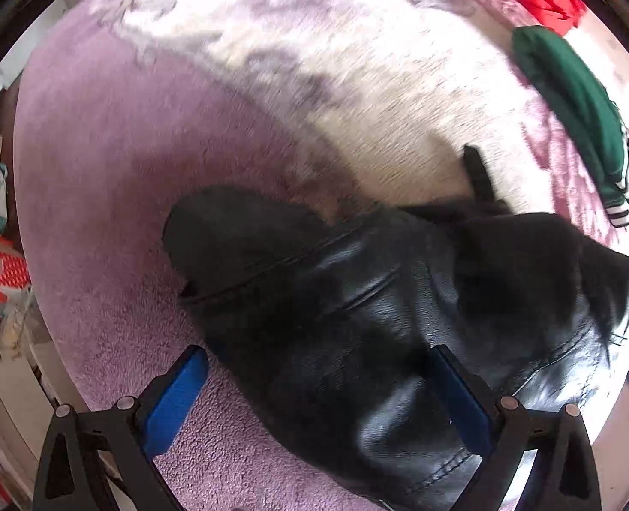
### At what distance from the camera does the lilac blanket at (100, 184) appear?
about 183 mm

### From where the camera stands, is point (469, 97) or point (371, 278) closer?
point (371, 278)

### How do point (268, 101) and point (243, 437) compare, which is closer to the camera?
point (243, 437)

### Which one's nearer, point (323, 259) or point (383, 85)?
point (323, 259)

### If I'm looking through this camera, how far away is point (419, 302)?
about 112 mm

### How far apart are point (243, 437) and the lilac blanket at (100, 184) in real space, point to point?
about 266 mm

